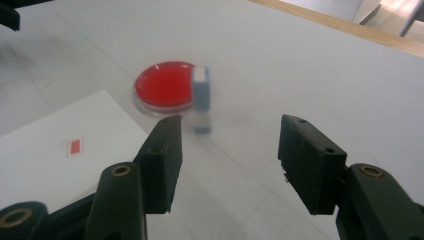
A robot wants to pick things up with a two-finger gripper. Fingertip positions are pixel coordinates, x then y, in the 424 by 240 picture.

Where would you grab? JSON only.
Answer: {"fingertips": [[181, 102], [223, 101]]}

